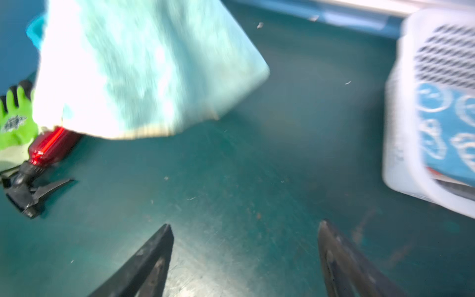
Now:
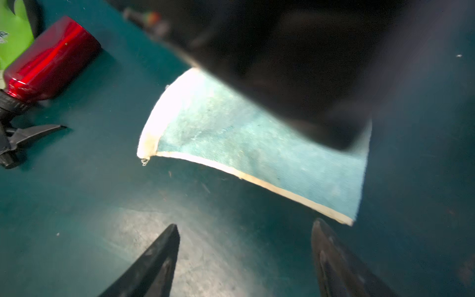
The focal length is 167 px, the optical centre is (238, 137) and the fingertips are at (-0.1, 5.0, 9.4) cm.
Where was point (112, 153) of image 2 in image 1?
[110, 194]
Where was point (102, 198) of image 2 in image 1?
[104, 229]
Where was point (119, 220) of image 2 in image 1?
[119, 243]
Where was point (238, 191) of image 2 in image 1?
[201, 205]
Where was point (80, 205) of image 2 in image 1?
[88, 237]
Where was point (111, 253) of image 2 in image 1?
[112, 269]
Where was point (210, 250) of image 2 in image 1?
[183, 252]
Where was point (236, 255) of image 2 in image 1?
[202, 252]
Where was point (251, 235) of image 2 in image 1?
[212, 236]
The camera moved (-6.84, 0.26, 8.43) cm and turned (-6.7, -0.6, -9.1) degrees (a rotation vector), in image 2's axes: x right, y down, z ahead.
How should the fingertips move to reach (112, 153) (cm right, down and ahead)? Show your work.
In image 1: (110, 194)
Lens distortion: small
With the camera's turn undone = (110, 194) rotated by (6.7, 0.6, 9.1) degrees = (110, 153)
Parallax in x = 110 - 112 = -2 px, too small to triangulate
Depth by eye ~ 21.1 cm
Right of the camera = (x - centre x) * depth / focal length = (112 - 238) * 21.1 / 167 = -15.9 cm
Down from the camera = (y - centre y) * depth / focal length = (153 - 137) * 21.1 / 167 = 2.0 cm
From the fingertips = (right, down, depth) - fingertips = (-15.9, 2.0, 21.1) - (-0.1, 5.0, 9.4) = (-15.8, -3.0, 11.7) cm
Would closing now pinch that exact spot? no
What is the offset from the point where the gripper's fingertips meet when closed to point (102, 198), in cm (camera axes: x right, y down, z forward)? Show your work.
In image 1: (104, 229)
Lens distortion: small, but non-square pixels can throw off triangulation
Depth by eye ~ 19.6 cm
Right of the camera ~ -16.0 cm
Down from the camera ~ 6.7 cm
From the fingertips = (right, down, depth) - fingertips = (-16.0, 6.7, 19.6) - (-0.1, 5.0, 9.4) = (-15.9, 1.7, 10.2) cm
Would closing now pinch that exact spot? no
